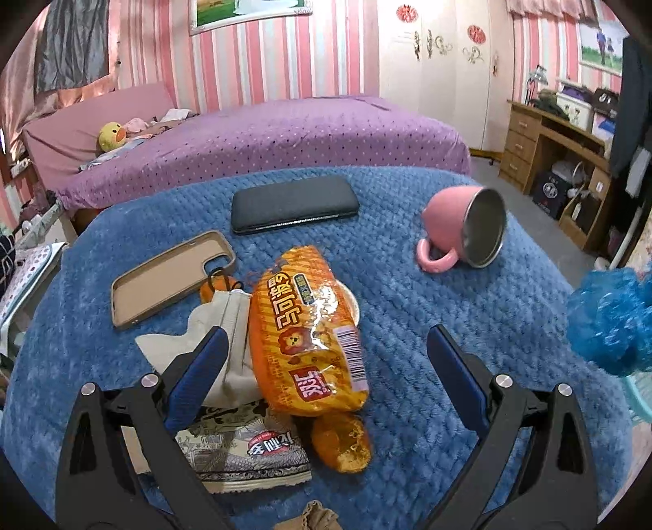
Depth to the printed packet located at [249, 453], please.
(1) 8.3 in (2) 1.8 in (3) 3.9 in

3

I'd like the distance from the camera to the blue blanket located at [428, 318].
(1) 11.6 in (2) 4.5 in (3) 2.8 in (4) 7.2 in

4

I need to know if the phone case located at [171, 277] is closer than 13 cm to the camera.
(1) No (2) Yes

1

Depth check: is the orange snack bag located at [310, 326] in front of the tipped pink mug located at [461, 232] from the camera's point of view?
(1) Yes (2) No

1

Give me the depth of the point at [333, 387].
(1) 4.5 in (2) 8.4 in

1

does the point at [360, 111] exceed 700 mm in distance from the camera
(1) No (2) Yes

2

